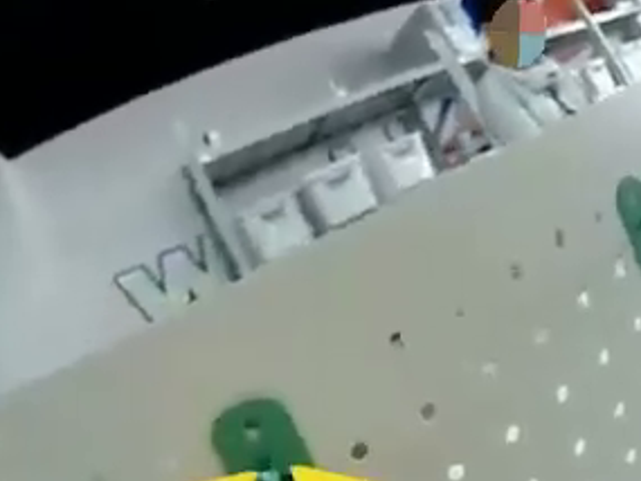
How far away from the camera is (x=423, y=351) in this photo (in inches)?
5.80

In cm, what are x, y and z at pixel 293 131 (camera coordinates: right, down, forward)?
(-13.1, -55.1, 237.9)

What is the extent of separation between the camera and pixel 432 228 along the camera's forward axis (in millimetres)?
155

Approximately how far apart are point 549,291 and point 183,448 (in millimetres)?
135

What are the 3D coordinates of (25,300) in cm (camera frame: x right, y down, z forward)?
(-154.8, 31.5, 217.4)

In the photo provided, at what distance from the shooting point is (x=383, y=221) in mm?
152

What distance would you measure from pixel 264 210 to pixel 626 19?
3.542m

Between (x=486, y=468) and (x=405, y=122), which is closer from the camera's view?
(x=486, y=468)

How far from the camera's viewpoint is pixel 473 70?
95.95 inches

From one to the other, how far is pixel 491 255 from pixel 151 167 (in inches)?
106.25

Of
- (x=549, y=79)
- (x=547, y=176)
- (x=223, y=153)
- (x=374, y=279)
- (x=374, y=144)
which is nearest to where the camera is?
(x=374, y=279)

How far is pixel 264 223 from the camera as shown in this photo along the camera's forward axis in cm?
210.5

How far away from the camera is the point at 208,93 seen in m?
2.750

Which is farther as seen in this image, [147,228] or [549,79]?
[147,228]

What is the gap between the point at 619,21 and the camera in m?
3.126

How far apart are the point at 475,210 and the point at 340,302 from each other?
58 mm

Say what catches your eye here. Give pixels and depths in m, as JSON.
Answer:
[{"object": "green hook", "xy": [257, 437], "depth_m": 0.132}]

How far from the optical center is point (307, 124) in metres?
2.385
